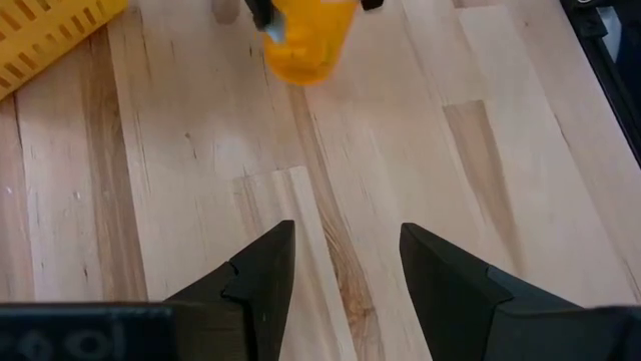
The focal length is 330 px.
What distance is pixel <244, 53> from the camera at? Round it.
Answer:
Around 19 centimeters.
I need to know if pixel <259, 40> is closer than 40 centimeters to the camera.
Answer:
Yes
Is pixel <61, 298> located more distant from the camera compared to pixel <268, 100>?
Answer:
No
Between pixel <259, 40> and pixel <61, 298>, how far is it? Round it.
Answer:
My estimate is 16 centimeters.
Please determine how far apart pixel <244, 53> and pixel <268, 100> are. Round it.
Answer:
I'd say 3 centimeters.
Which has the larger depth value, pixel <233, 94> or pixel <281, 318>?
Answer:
Pixel <233, 94> is more distant.
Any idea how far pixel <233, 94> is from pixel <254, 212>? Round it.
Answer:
Estimated: 7 centimeters.
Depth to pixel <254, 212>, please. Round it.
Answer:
That's 17 centimeters.
